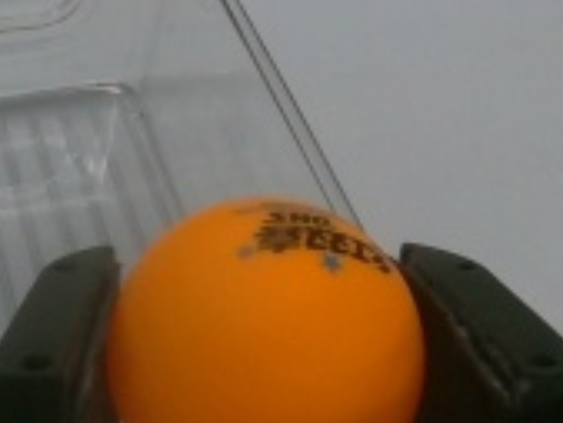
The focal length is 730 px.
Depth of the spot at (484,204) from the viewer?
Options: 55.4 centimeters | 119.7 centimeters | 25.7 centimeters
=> 25.7 centimeters
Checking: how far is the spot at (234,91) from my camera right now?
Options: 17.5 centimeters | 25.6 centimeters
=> 25.6 centimeters
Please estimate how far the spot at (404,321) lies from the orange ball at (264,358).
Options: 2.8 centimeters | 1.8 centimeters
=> 1.8 centimeters
